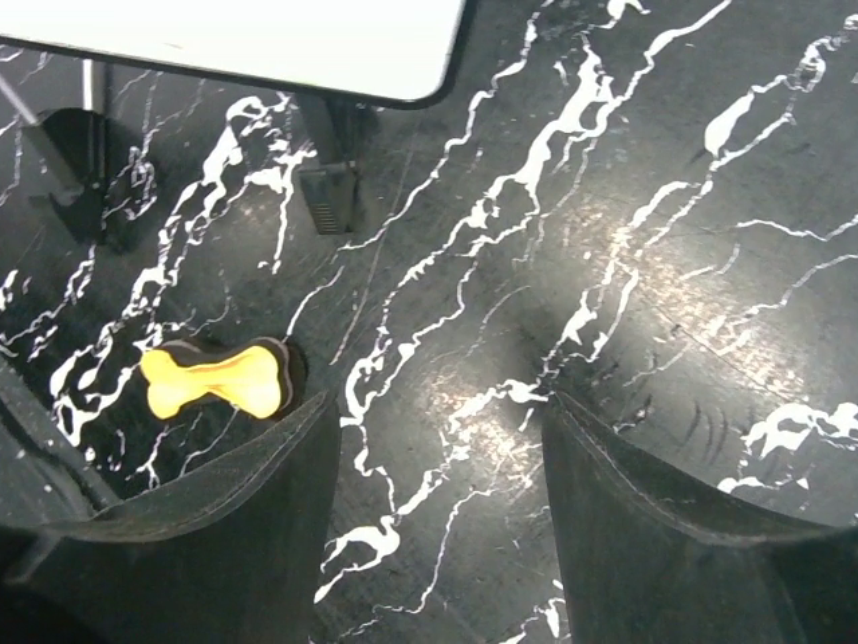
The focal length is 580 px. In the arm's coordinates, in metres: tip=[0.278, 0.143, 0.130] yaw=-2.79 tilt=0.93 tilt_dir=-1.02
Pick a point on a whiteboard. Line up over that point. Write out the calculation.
Whiteboard: at (369, 47)
Going straight down, the gripper lands at: (495, 374)
Gap right in the image: about -0.028 m
Gap up in the image: about 0.115 m
Image right, in the arm's axes = (cos(yaw), sin(yaw)) = (cos(-2.79), sin(-2.79)) = (-0.939, -0.344)
Image up, in the arm's axes = (-sin(yaw), cos(yaw)) = (0.344, -0.939)
Move = gap right * image right + gap up * image up = -0.028 * (-0.939, -0.344) + 0.115 * (0.344, -0.939) = (0.066, -0.098) m
Goal = tip + move = (0.278, 0.143) + (0.066, -0.098) = (0.344, 0.045) m
Distance to move = sqrt(0.066^2 + (-0.098)^2) = 0.118 m
Already lined up (within 0.02 m)? 0.118 >= 0.02, so no
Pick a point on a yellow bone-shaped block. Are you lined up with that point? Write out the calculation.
Yellow bone-shaped block: at (188, 374)
Going straight down, the gripper lands at: (495, 374)
Gap right in the image: about -0.143 m
Gap up in the image: about 0.000 m
Image right, in the arm's axes = (cos(yaw), sin(yaw)) = (cos(-2.79), sin(-2.79)) = (-0.939, -0.344)
Image up, in the arm's axes = (-sin(yaw), cos(yaw)) = (0.344, -0.939)
Move = gap right * image right + gap up * image up = -0.143 * (-0.939, -0.344) + 0.000 * (0.344, -0.939) = (0.134, 0.049) m
Goal = tip + move = (0.278, 0.143) + (0.134, 0.049) = (0.412, 0.192) m
Distance to move = sqrt(0.134^2 + 0.049^2) = 0.143 m
Lined up (within 0.02 m)? 0.143 >= 0.02, so no
